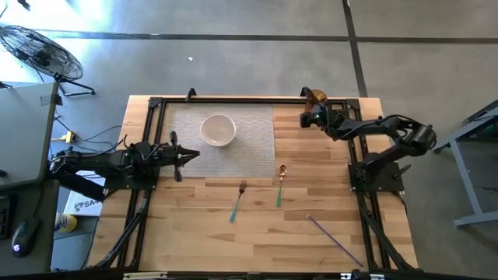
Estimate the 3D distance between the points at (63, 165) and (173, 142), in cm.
37.1
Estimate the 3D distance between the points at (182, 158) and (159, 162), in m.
0.08
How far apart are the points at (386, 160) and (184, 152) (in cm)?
70.2
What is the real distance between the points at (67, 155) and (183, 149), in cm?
38.2
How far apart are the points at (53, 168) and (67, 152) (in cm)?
8.5
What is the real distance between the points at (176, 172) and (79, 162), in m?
0.32
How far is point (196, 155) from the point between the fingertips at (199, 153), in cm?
1.6
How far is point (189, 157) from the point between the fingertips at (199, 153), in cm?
4.2
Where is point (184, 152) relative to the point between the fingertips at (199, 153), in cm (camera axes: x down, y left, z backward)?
-0.7, 4.9, 2.4
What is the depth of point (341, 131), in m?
0.88
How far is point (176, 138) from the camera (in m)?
0.90
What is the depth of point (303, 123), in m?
1.04
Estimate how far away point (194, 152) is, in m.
0.92
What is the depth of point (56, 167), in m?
0.86
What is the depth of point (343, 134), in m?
0.88
